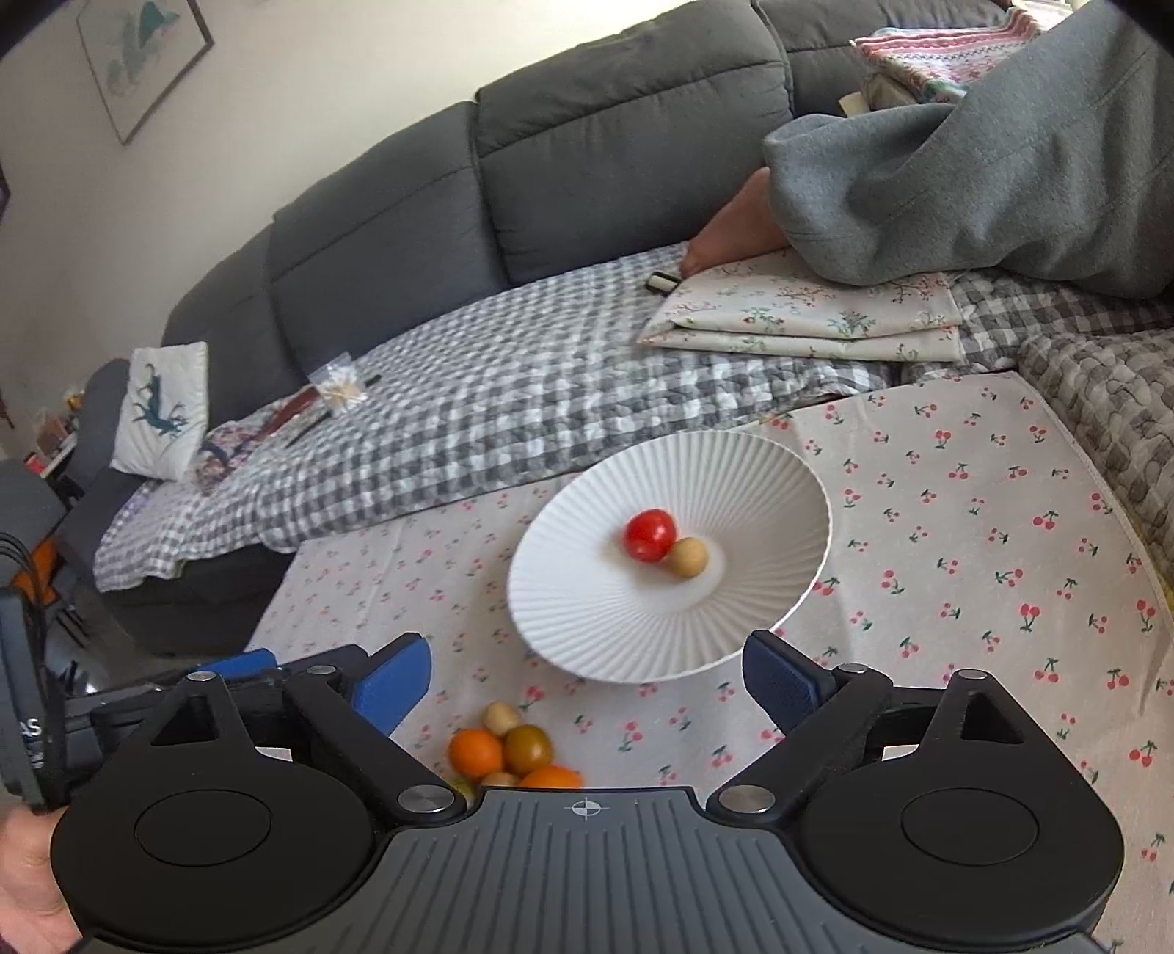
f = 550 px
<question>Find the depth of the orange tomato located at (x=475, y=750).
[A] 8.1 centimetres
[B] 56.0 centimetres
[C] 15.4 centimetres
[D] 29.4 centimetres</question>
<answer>[D] 29.4 centimetres</answer>
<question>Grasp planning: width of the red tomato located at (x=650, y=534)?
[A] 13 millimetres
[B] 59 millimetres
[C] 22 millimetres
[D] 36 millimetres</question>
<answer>[D] 36 millimetres</answer>
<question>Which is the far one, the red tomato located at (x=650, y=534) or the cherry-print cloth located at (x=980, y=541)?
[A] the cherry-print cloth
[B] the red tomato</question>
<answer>[B] the red tomato</answer>
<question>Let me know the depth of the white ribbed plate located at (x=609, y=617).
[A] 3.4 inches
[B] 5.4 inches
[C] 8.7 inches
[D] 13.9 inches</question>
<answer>[D] 13.9 inches</answer>
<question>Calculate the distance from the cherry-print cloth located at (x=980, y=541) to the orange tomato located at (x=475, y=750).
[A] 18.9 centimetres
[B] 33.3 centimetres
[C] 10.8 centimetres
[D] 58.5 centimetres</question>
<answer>[B] 33.3 centimetres</answer>
